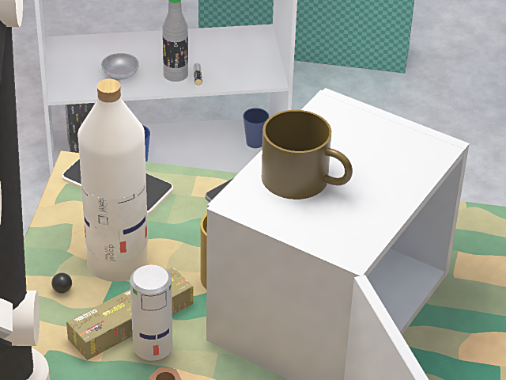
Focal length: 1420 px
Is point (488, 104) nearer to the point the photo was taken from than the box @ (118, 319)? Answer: No
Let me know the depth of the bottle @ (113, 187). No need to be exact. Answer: ~188 centimeters
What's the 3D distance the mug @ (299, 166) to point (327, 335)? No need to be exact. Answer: ~22 centimeters
